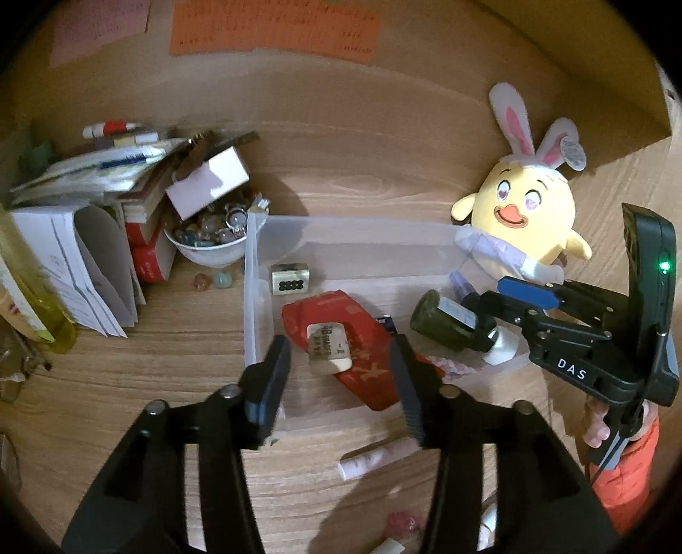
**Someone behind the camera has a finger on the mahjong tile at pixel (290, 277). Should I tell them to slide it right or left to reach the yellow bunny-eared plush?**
right

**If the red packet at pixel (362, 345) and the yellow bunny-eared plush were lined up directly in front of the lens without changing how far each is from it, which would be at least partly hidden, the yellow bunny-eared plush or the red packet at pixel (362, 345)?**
the yellow bunny-eared plush

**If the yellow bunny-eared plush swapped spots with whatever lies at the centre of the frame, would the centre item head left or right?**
right

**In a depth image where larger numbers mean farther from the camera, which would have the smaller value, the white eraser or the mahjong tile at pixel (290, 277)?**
the white eraser

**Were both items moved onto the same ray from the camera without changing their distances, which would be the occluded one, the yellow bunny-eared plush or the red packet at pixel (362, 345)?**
the yellow bunny-eared plush

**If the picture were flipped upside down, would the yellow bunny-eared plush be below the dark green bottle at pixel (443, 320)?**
yes

